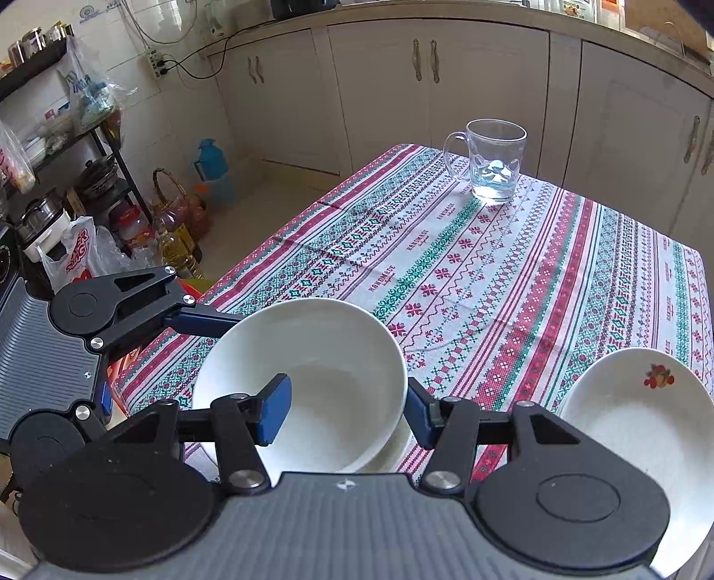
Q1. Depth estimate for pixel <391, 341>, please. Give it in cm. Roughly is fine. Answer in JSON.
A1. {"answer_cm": 15}

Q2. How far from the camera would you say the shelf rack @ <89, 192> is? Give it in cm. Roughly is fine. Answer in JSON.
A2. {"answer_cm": 104}

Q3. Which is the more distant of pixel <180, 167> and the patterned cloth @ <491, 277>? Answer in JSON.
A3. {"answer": "pixel <180, 167>"}

